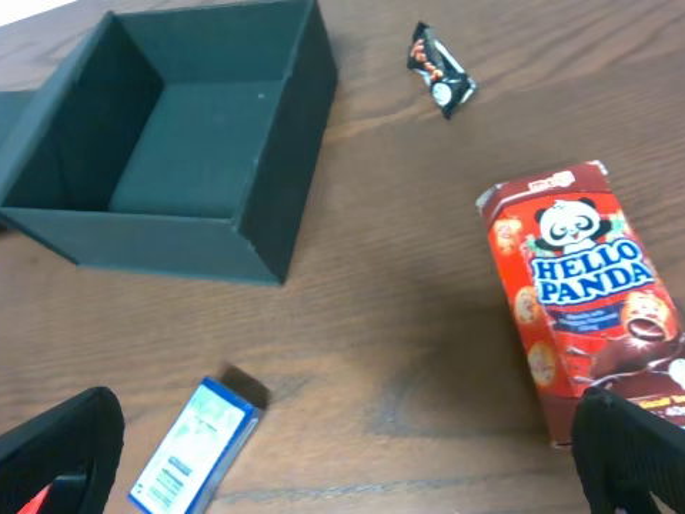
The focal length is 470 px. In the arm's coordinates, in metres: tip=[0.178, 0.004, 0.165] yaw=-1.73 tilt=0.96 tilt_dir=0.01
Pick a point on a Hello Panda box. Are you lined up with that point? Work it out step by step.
Hello Panda box: pixel (604, 337)
Spot straight below the gripper: (422, 479)
Gap right in the picture ≈ 0.093 m
Gap up in the picture ≈ 0.057 m
Picture right, in the arm's axes = (cos(yaw), sin(yaw)) = (cos(-1.73), sin(-1.73)) = (-0.159, -0.987)
Picture up, in the arm's axes = (-sin(yaw), cos(yaw)) = (0.987, -0.159)
Move = gap right × picture right + gap up × picture up = 0.093 × (-0.159, -0.987) + 0.057 × (0.987, -0.159) = (0.041, -0.101) m
Goal = tip + move = (0.178, 0.004) + (0.041, -0.101) = (0.219, -0.097) m
Distance to move = √(0.041² + (-0.101)²) = 0.109 m
Lined up (within 0.02 m)? 0.109 ≥ 0.02, so no
